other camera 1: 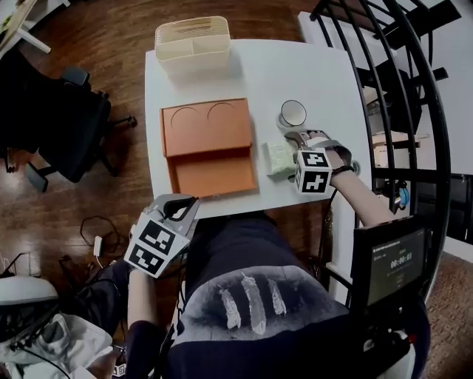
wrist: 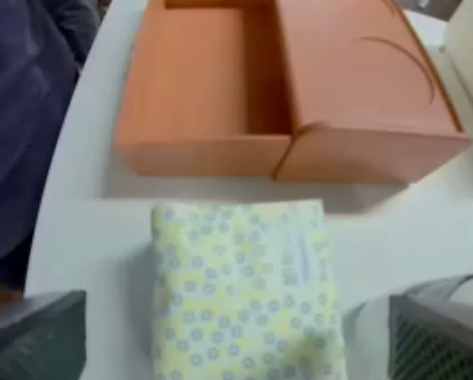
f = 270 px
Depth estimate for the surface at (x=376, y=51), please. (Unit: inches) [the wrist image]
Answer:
roughly 7.6 inches
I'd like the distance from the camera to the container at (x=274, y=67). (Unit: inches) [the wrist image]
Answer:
roughly 10.0 inches
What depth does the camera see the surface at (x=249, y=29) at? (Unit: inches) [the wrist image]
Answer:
roughly 10.8 inches
